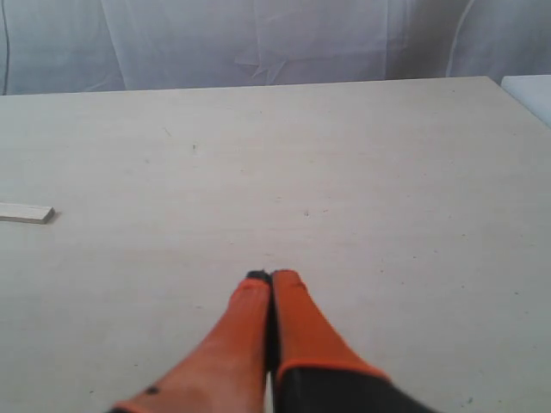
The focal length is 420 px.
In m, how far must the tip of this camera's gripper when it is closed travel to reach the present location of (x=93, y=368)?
0.225

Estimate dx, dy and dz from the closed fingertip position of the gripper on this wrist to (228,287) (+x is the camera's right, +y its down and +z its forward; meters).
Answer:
(-0.036, 0.047, 0.219)

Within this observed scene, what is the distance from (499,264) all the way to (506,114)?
295mm

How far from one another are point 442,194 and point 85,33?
0.639m

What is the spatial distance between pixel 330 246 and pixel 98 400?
0.208m

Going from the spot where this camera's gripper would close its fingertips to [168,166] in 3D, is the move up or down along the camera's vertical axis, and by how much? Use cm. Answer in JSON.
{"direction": "up", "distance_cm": 5.9}

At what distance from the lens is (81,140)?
54.2cm

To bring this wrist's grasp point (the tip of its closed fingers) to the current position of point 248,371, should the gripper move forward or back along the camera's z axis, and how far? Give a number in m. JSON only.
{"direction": "back", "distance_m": 0.050}

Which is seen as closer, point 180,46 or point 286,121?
point 286,121

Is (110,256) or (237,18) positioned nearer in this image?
(110,256)

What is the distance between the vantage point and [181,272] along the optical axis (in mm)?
355

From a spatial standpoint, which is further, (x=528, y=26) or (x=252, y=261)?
(x=528, y=26)

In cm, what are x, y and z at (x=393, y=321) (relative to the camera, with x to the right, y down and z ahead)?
(8.6, 9.6, 31.0)

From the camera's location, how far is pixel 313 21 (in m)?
0.718

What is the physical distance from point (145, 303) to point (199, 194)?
14.0cm

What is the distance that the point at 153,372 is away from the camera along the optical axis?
0.932ft

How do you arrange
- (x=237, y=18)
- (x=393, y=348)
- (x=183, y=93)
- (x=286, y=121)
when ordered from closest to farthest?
(x=393, y=348) → (x=286, y=121) → (x=183, y=93) → (x=237, y=18)

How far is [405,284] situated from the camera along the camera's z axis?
0.337 metres

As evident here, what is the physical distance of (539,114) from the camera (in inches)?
22.35

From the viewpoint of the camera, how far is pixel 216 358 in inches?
2.89

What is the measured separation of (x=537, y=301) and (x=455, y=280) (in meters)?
0.057

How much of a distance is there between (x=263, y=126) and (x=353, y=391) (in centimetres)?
50.9

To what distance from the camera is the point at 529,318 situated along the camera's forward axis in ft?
1.013

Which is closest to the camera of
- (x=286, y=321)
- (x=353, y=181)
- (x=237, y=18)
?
(x=286, y=321)

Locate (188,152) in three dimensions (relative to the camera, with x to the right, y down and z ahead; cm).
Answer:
(-10.4, -4.5, 51.1)

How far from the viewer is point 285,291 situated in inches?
4.01

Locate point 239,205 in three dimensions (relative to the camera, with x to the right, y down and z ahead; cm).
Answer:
(-3.5, 1.5, 42.5)
